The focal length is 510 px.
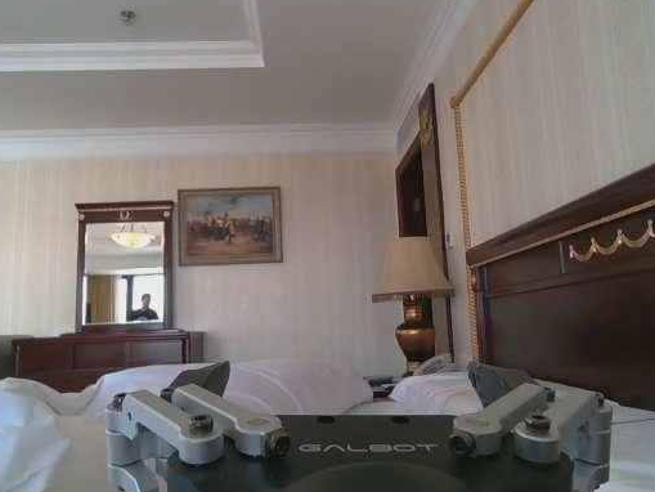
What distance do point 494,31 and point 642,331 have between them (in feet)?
4.524

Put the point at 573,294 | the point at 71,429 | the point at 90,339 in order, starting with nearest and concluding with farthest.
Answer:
the point at 71,429 → the point at 573,294 → the point at 90,339

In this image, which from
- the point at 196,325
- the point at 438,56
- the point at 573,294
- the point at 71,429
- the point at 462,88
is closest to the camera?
the point at 71,429

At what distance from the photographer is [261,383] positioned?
1.210 metres

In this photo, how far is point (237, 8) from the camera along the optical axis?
9.008 feet

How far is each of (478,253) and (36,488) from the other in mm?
1820

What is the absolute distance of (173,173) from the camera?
394.7 cm

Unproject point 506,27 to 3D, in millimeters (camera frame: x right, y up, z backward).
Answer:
(669, 816, -1888)

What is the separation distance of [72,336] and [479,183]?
2702mm

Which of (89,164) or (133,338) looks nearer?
(133,338)

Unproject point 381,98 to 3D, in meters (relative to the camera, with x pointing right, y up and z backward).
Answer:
(0.390, 1.064, -3.651)

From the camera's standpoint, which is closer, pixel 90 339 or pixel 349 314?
pixel 90 339

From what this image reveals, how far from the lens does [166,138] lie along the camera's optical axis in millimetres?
3974

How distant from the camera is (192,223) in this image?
12.746 feet

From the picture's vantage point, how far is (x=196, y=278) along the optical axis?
3831 millimetres

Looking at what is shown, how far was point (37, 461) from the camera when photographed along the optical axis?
581 millimetres

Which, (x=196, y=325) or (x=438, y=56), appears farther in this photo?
(x=196, y=325)

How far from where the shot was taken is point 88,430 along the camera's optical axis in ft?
2.605

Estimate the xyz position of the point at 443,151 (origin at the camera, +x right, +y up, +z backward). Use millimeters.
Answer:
(636, 520, -2776)

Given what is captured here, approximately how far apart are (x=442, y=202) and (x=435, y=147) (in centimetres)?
33.2

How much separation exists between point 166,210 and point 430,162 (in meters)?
2.043

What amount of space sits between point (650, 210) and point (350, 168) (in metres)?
3.034

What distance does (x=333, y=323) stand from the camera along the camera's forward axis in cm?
383.3
